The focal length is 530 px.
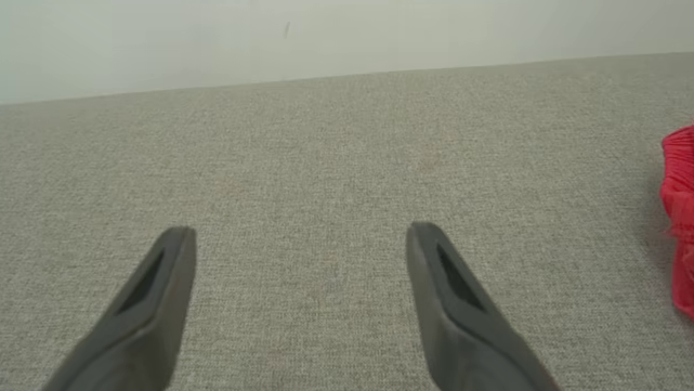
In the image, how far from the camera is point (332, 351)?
206 millimetres

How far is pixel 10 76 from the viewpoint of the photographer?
2.079 feet

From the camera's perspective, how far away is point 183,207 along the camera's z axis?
28.3 centimetres

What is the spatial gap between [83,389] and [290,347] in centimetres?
14.3

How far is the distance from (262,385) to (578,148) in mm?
220

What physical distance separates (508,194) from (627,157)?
78 mm

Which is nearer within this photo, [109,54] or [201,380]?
[201,380]

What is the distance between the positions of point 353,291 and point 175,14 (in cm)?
48.0

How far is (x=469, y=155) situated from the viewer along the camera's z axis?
1.014 feet

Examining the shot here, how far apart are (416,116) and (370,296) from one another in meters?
0.167

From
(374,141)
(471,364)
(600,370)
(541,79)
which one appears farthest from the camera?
(541,79)

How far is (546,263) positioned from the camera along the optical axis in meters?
0.235

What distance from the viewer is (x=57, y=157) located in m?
0.341

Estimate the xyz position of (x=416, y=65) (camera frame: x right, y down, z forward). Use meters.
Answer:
(0.080, -0.150, 0.619)

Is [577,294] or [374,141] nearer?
[577,294]

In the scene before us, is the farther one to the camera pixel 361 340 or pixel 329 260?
pixel 329 260

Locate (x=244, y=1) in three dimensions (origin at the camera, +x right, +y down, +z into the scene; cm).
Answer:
(-11.4, -21.5, 58.1)

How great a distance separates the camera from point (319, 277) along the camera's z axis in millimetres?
235

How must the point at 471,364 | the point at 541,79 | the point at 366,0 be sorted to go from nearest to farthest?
the point at 471,364
the point at 541,79
the point at 366,0

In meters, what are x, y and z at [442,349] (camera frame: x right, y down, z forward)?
(0.015, 0.024, 0.086)

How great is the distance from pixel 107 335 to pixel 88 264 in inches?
7.62

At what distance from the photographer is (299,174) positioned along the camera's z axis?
302 millimetres

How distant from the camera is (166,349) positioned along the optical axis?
8.6cm
